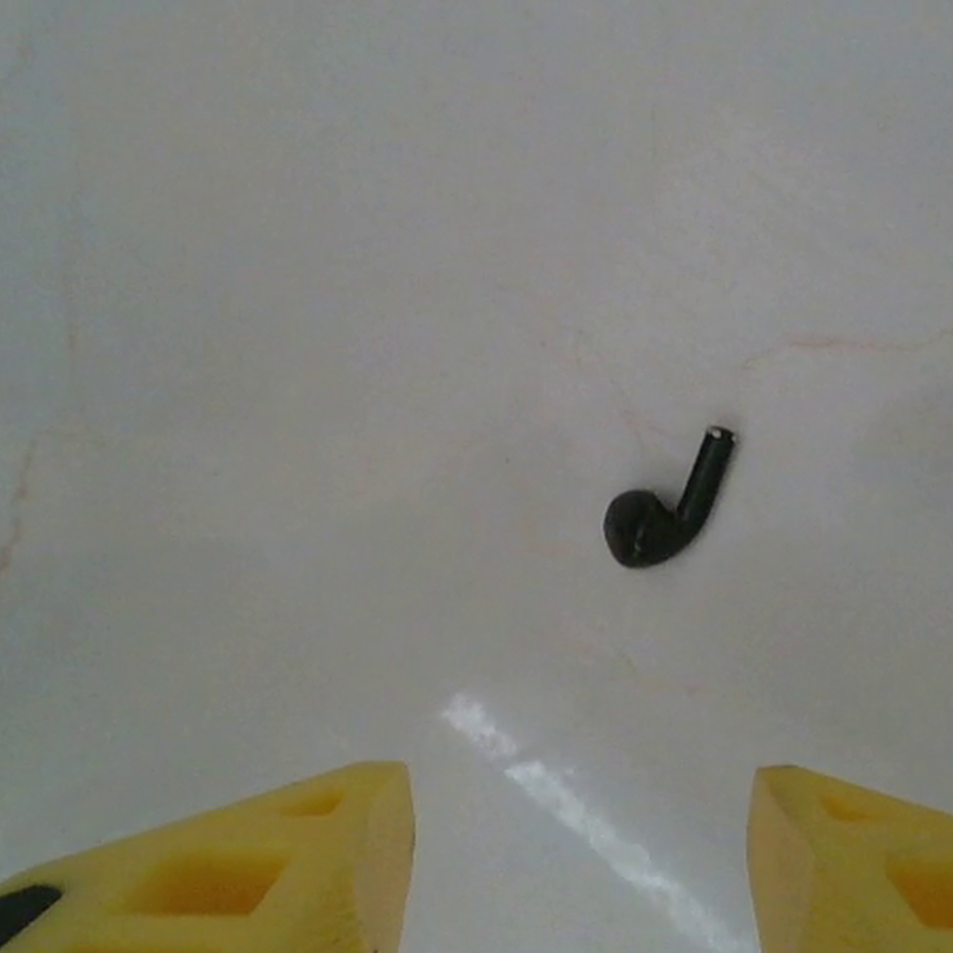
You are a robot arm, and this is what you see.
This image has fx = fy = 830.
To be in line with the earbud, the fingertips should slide 0.5 inches right.
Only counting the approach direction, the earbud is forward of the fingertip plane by 2.8 inches.
